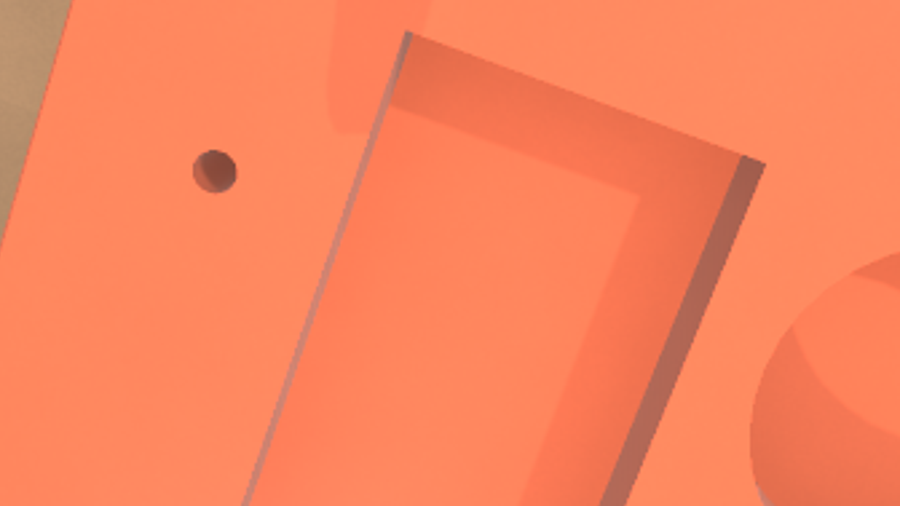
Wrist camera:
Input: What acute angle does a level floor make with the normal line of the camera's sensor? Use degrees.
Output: 74 degrees
